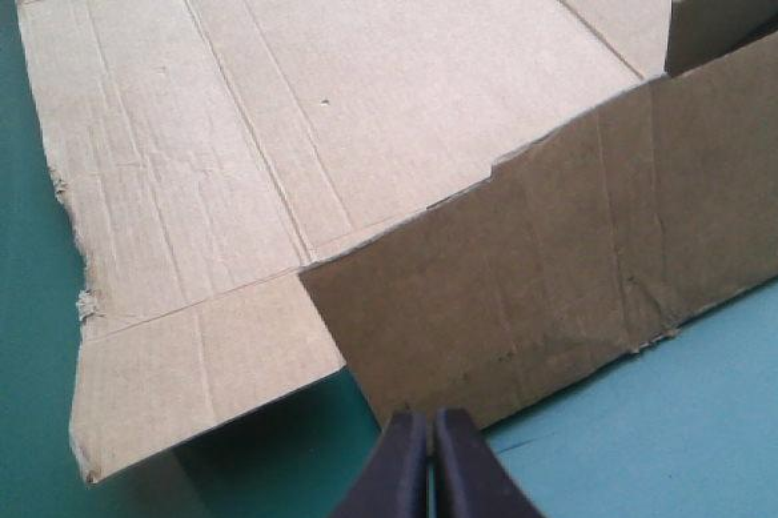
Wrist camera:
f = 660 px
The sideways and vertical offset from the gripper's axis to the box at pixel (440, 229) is 0.004 m right and 0.022 m up.
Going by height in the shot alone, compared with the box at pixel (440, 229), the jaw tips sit lower.
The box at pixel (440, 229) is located 0.078 m from the end effector's fingertips.
